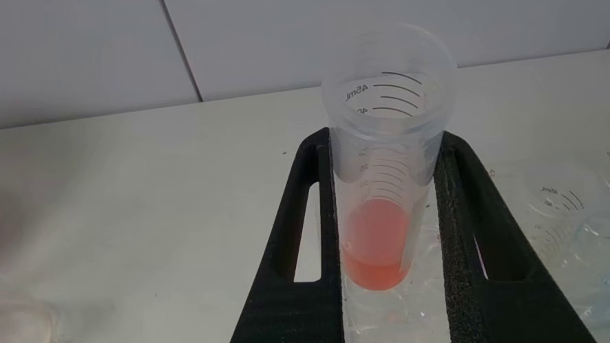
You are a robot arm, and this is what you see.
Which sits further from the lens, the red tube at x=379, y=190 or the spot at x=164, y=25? the spot at x=164, y=25
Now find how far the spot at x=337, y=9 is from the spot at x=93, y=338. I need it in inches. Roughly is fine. Around 12in.
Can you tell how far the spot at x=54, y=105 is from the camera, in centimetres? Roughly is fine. 42cm.
